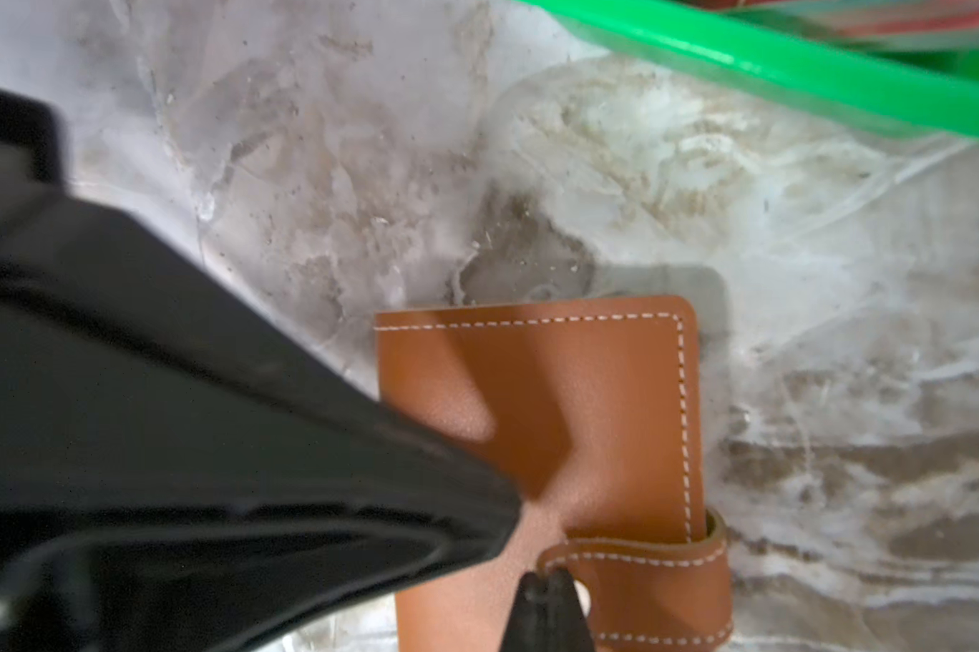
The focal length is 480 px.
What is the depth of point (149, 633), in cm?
7.3
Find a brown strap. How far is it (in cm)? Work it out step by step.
Location: (659, 587)
Opposite edges: (629, 541), (653, 649)
Apparent size = √((653 - 629)² + (649 - 541)²) = 111 px
Physical size ≈ 2.1 cm
Depth = focal length · physical size / apparent size = 480 · 2.1 / 111 = 9.1 cm
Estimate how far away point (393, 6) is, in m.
0.125
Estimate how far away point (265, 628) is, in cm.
7.7
